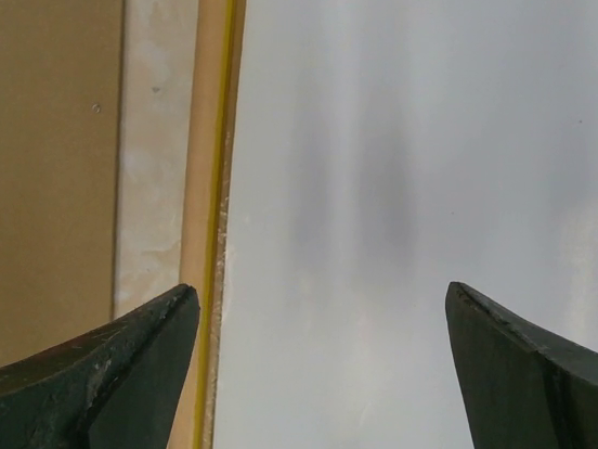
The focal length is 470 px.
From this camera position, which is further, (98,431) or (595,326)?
(595,326)

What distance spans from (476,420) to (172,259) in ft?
0.650

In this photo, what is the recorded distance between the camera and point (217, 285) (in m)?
0.263

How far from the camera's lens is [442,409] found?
0.803 feet

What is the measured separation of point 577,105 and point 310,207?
0.461ft

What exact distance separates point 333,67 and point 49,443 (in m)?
0.209

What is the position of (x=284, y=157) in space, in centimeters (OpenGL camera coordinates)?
(-0.7, 3.5, -25.1)

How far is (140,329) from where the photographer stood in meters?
0.106

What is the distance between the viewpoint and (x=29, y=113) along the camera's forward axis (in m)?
0.285

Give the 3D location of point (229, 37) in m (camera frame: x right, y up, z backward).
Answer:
(-0.035, 0.095, -0.241)

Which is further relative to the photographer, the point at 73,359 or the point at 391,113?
the point at 391,113

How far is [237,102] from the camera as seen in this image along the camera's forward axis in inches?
9.98

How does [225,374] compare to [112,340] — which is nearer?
[112,340]

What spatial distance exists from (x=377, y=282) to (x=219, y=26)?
15.2 cm

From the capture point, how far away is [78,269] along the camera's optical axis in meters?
0.289

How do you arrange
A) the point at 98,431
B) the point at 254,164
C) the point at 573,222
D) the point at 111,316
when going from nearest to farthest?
the point at 98,431 → the point at 573,222 → the point at 254,164 → the point at 111,316

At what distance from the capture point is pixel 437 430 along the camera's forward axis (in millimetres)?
247

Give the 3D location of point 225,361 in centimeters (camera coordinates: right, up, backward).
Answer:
(-4.1, -7.9, -27.2)

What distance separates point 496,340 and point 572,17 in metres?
0.184

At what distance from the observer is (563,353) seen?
87 mm

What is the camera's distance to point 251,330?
0.266 meters

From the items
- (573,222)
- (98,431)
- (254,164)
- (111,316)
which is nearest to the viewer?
(98,431)

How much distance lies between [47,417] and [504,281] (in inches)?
8.37
